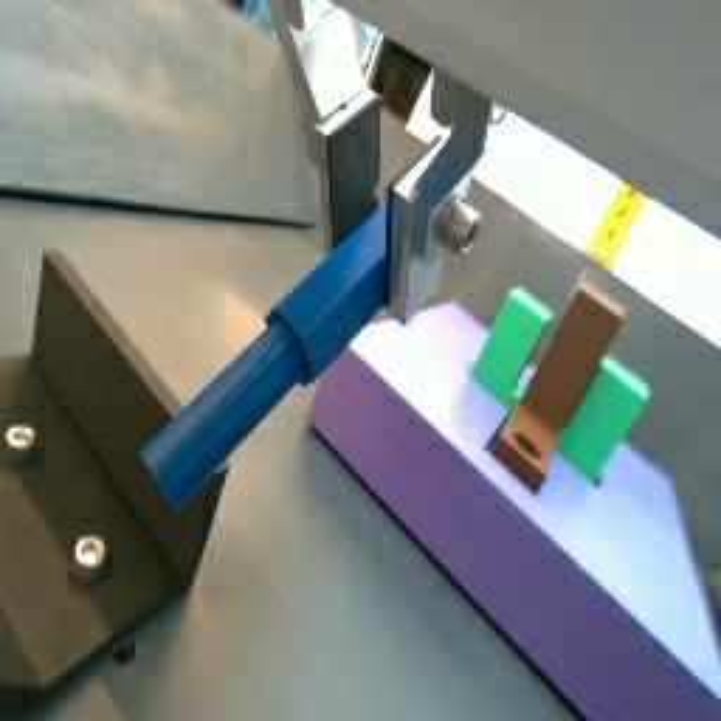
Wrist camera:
[request] Compute the depth of point (192, 418) in camera coordinates. I need it in mm. Return JSON.
[reply] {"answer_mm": 113}
[request] which is deeper point (181, 502) or point (432, 483)
Return JSON.
[reply] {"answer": "point (432, 483)"}
[request] At what distance from the camera does point (688, 235) appear (mm)? Return JSON.
[reply] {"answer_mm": 478}
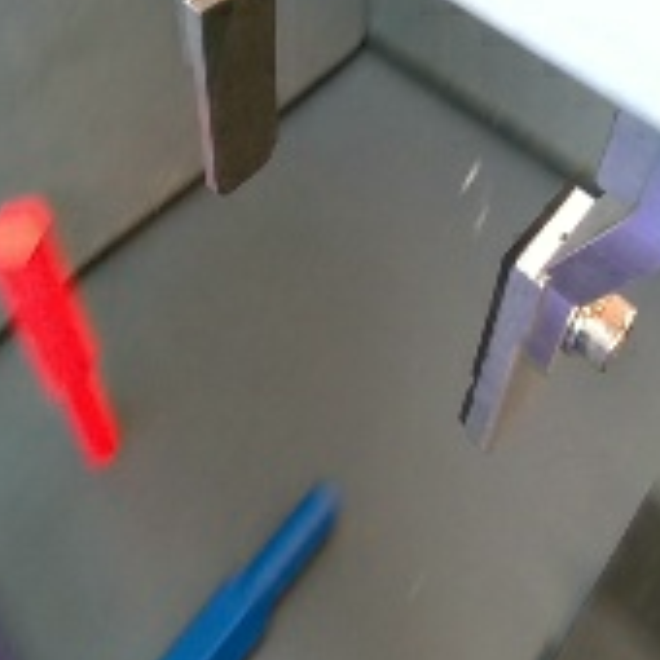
[request] Compute the depth of point (196, 130) in camera coordinates. I need it in mm. Return JSON.
[reply] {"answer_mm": 368}
[request] which is deeper point (429, 405) or point (413, 153)
Return JSON.
[reply] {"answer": "point (413, 153)"}
[request] At what distance from the camera does point (572, 378) appear (mm)? Return JSON.
[reply] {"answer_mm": 301}
